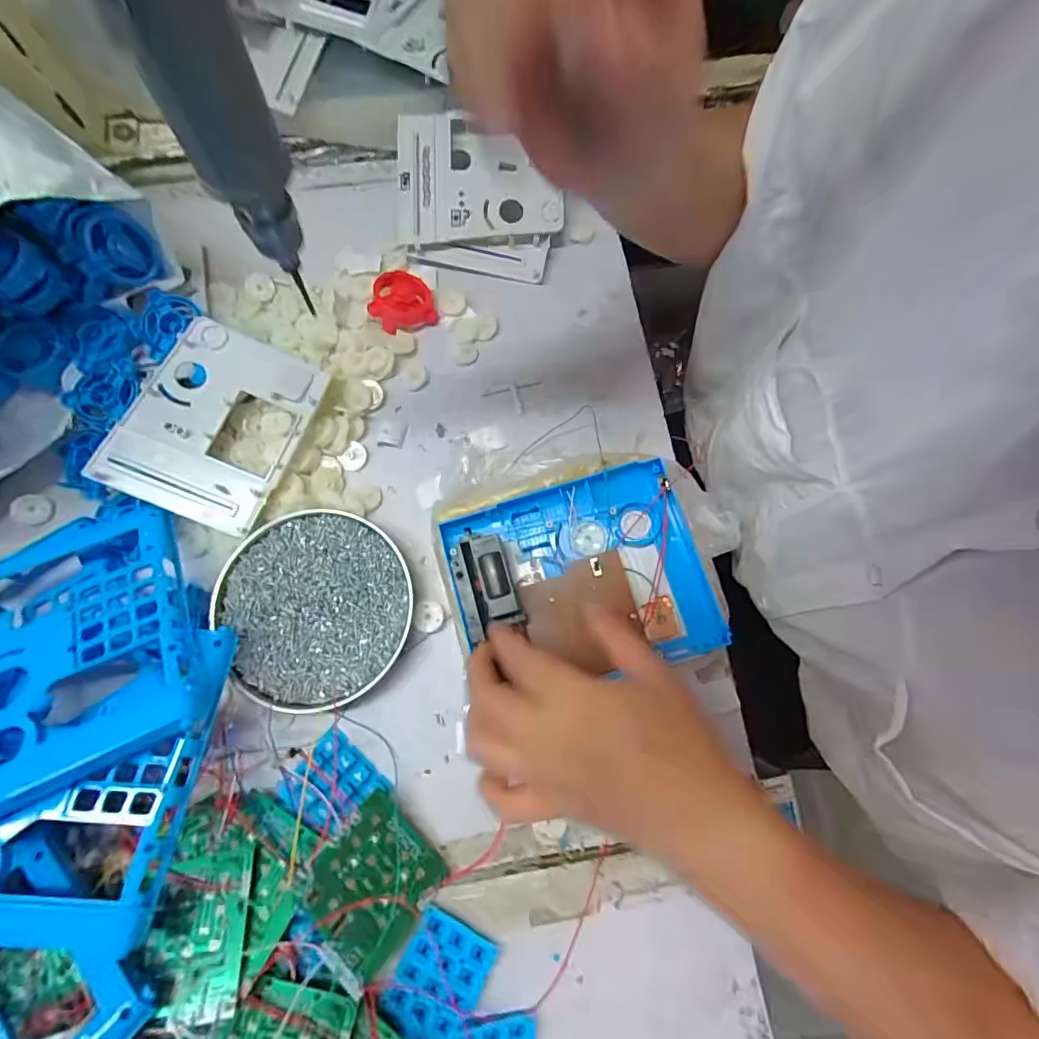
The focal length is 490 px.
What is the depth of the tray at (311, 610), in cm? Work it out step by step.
Edge pixels: (209, 608), (414, 608)
True span ≈ 14.7 cm
Span in the image = 414 − 209 = 205 px
Distance = focal length × true span ÷ span in the image = 490 × 14.7 ÷ 205 = 35.1 cm
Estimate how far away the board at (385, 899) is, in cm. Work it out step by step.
Edge pixels: (423, 833), (323, 939)
True span ≈ 8.8 cm
Span in the image = √((423 − 323)² + (939 − 833)²) = 146 px
Distance = focal length × true span ÷ span in the image = 490 × 8.8 ÷ 146 = 29.5 cm
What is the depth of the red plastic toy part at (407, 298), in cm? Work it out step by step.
Edge pixels: (366, 306), (436, 306)
True span ≈ 5.9 cm
Span in the image = 436 − 366 = 70 px
Distance = focal length × true span ÷ span in the image = 490 × 5.9 ÷ 70 = 41.3 cm
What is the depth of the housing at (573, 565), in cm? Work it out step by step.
Edge pixels: (439, 565), (713, 565)
True span ≈ 18.1 cm
Span in the image = 713 − 439 = 274 px
Distance = focal length × true span ÷ span in the image = 490 × 18.1 ÷ 274 = 32.4 cm
